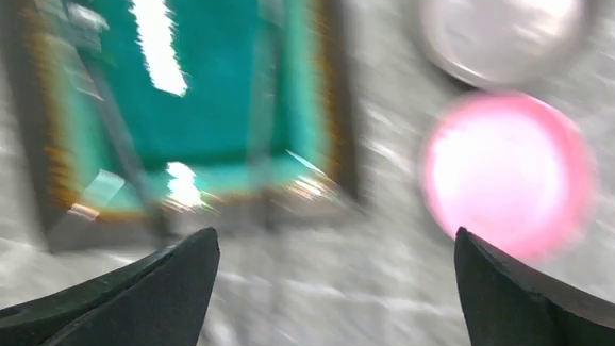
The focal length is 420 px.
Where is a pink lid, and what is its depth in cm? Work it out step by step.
Position in the image: (509, 165)
Opposite edges: (426, 146), (590, 197)
Size in pixels = sqrt((590 - 426)^2 + (197 - 146)^2) = 172 px
True size ≈ 12.1 cm
Distance from the camera = focal length * true size / size in pixels = 420 * 12.1 / 172 = 29.5 cm
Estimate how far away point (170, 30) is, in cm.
25.6
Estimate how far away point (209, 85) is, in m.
0.264
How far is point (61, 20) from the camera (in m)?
0.244
